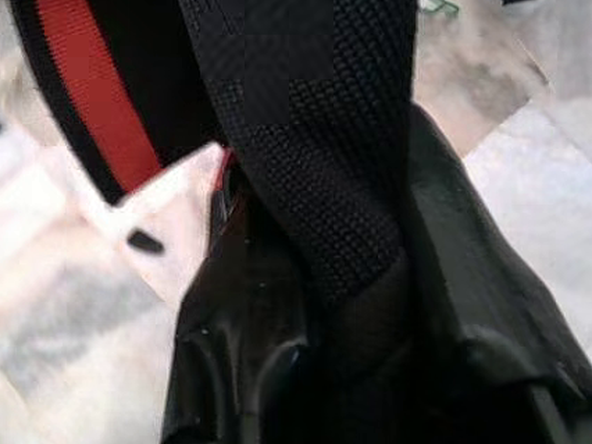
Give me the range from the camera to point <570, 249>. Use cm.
88.7
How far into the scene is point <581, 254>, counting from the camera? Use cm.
88.4
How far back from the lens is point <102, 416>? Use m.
0.796
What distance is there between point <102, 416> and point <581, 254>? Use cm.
74.5
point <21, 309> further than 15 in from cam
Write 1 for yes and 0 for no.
1
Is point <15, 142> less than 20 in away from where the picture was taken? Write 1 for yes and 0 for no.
0
